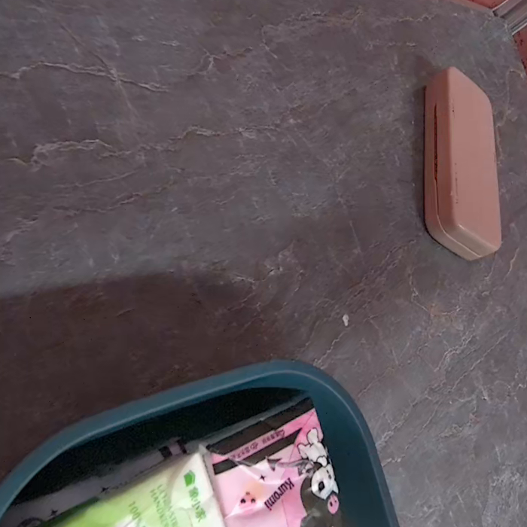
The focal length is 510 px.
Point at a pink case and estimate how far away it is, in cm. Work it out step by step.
Location: (461, 166)
Edges: (453, 67), (465, 259)
Apparent span = √((465 - 453)² + (259 - 67)²) = 192 px
Real span ≈ 16.8 cm
Distance = focal length · real span / apparent span = 510 · 16.8 / 192 = 44.6 cm
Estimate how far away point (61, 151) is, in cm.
24.5
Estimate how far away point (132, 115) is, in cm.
27.5
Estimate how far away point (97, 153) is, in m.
0.257
